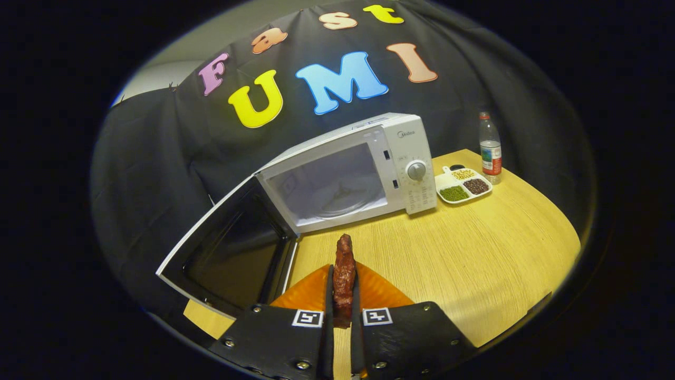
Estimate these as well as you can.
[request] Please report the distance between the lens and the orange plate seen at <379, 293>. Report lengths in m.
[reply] 0.089 m
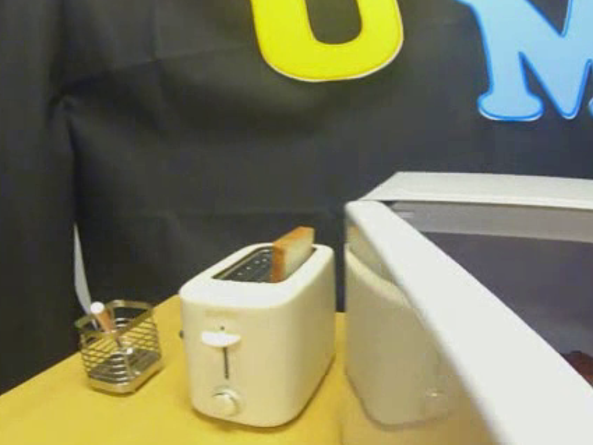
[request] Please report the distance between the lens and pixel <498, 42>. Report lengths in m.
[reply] 0.670 m
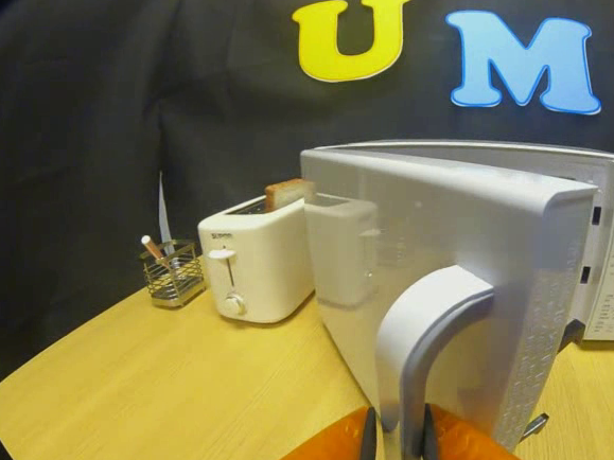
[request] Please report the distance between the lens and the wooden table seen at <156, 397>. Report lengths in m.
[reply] 0.329 m
